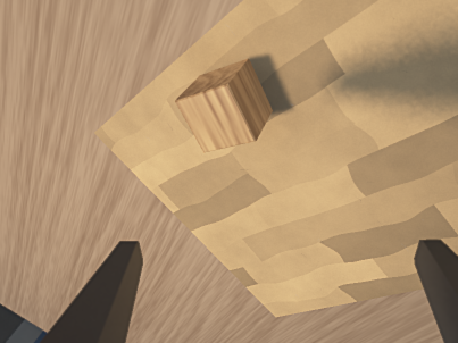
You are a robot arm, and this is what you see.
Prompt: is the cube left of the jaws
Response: yes

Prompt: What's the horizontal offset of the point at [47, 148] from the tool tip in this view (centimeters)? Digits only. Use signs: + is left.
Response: 19.9

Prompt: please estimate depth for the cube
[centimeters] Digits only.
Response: 22.7

